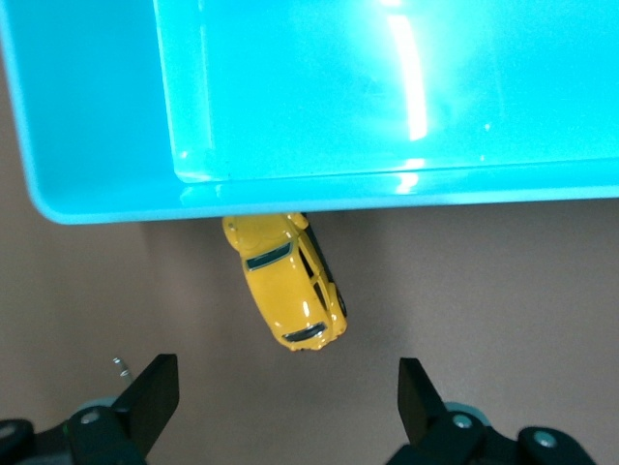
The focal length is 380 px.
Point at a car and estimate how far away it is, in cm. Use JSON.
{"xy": [295, 293], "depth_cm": 21.2}
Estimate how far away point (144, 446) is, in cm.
12.1
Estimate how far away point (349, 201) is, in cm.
13.4
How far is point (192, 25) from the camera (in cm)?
22.3
